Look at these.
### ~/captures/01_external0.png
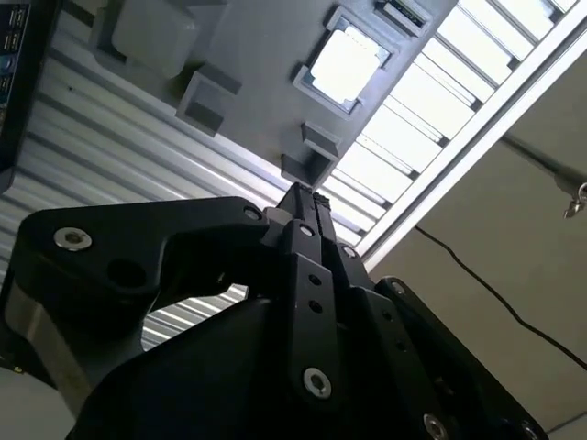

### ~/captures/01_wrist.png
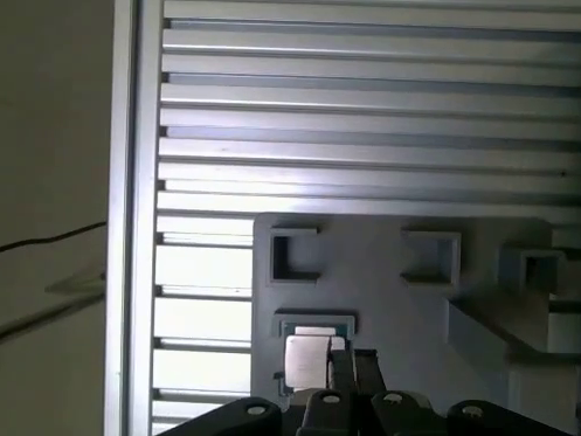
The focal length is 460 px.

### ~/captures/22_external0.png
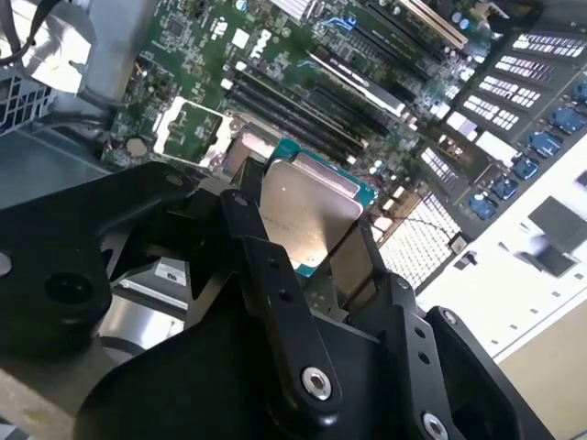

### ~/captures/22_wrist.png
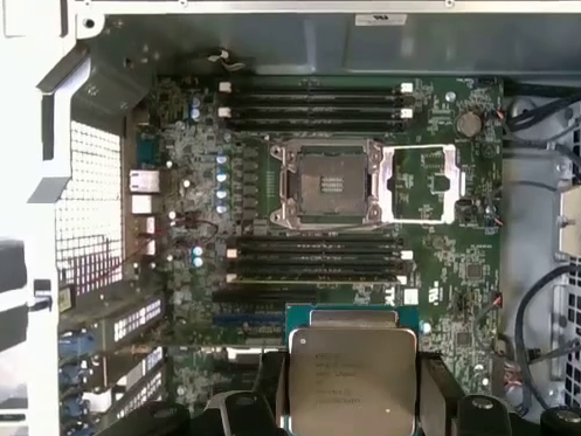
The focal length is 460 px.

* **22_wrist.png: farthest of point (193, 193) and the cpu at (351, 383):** point (193, 193)
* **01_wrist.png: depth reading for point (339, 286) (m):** 0.335
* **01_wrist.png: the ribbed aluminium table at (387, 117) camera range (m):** 0.338
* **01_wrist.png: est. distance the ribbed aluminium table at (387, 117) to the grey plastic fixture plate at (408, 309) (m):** 0.141
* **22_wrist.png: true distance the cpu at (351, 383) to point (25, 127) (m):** 0.230
